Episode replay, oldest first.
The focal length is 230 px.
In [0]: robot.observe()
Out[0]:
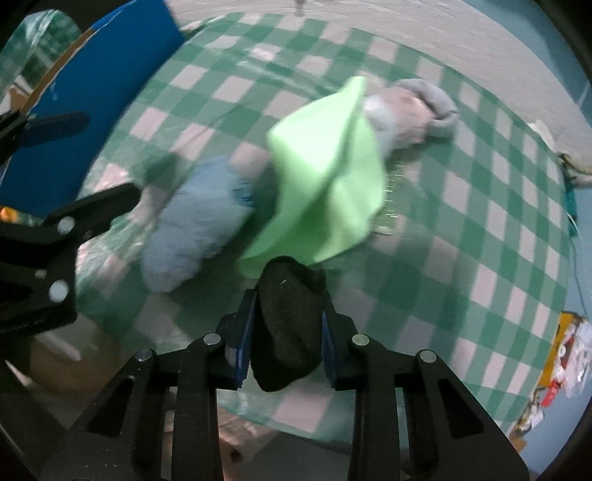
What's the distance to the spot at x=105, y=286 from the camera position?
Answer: 14.3 cm.
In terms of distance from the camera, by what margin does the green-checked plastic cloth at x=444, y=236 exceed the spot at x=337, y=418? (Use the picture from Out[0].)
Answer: 4.3 cm.
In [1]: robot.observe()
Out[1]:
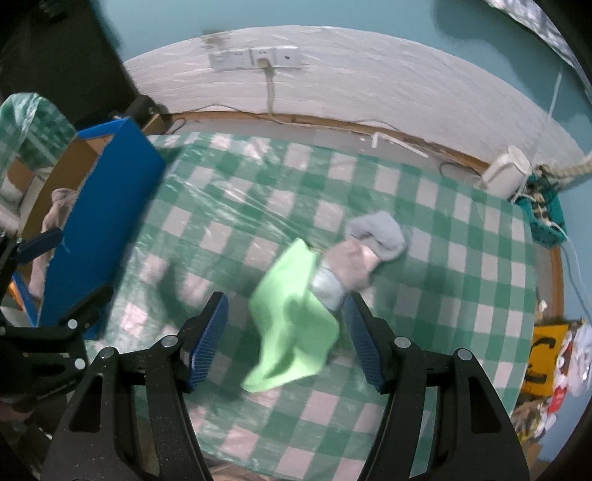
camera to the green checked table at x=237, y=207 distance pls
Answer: 27.5 cm.
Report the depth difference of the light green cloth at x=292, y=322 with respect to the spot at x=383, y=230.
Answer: -3.2 cm.
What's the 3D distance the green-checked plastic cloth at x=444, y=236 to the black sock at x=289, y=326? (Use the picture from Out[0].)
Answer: 15.0 cm.
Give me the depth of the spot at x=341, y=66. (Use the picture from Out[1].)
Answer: 55.4 cm.
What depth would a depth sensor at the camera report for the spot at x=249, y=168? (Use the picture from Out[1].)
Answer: 28.9 cm.
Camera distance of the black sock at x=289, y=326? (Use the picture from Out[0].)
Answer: 9.5 cm.
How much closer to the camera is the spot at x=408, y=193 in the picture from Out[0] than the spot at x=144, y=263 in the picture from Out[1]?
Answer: 8.0 cm.
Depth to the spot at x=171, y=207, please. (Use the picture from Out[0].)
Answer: 12.3 cm.
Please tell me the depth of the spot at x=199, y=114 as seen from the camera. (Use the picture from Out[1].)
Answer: 89.6 cm.
